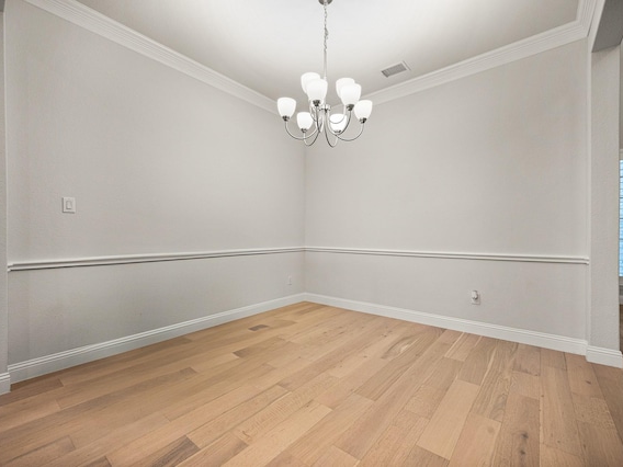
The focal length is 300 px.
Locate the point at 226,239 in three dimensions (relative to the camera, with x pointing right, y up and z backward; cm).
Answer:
(-99, -7, -345)

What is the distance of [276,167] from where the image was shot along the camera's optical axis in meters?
4.08

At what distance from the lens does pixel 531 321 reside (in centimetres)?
285

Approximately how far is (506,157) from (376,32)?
170 cm

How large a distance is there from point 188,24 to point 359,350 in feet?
10.4

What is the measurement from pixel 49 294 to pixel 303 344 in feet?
6.76

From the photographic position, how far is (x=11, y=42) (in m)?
1.99

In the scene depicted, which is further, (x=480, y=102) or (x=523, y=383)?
(x=480, y=102)

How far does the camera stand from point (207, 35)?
8.68 feet

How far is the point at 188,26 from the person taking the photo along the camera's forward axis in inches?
99.4

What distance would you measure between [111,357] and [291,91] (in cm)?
341

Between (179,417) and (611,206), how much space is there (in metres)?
3.41

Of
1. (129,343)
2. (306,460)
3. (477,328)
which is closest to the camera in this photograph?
(306,460)

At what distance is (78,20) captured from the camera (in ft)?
7.48

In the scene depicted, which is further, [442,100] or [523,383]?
[442,100]

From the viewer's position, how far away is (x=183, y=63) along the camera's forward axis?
2984 mm

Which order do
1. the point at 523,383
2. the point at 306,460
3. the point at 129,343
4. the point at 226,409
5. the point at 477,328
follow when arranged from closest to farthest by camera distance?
the point at 306,460, the point at 226,409, the point at 523,383, the point at 129,343, the point at 477,328

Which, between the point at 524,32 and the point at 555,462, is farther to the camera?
the point at 524,32

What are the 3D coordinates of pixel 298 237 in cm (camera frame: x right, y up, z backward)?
(-20, -6, -446)

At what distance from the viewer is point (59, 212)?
2.21 meters

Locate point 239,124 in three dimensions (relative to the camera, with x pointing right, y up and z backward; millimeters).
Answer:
(-869, 1311, -3575)

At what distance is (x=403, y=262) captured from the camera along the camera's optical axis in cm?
361

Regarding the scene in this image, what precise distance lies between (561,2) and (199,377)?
12.8 ft
